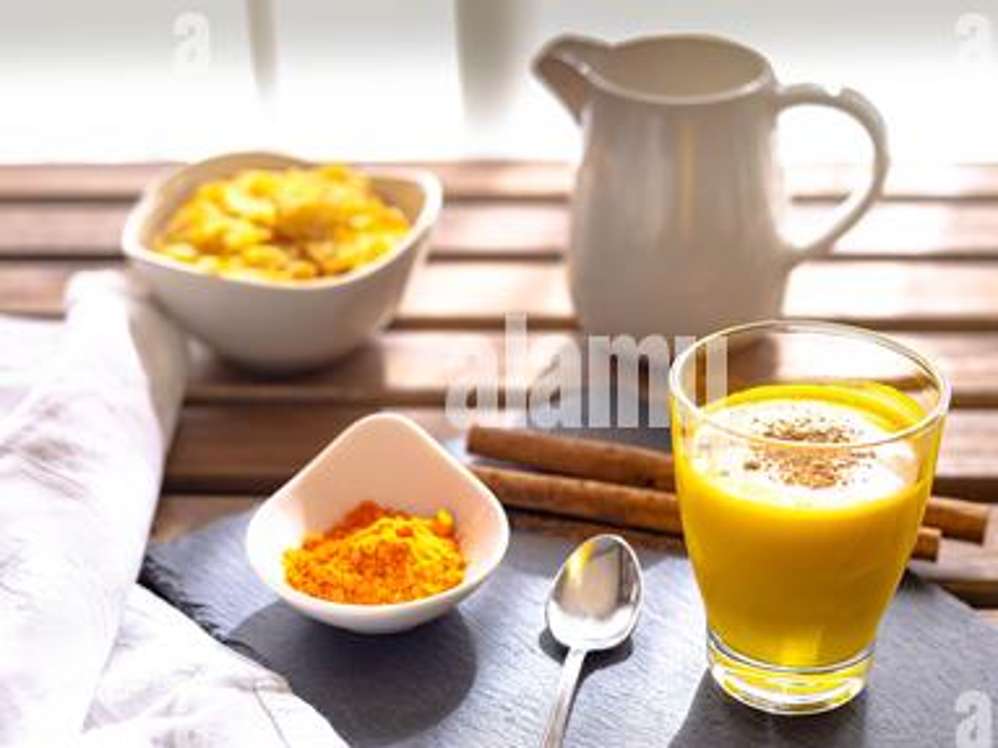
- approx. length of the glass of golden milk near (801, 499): 10.7 centimetres
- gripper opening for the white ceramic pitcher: 10.2 centimetres
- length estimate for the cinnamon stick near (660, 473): 16.3 centimetres
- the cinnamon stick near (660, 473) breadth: 1.0 centimetres
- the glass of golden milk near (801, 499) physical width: 6.5 centimetres
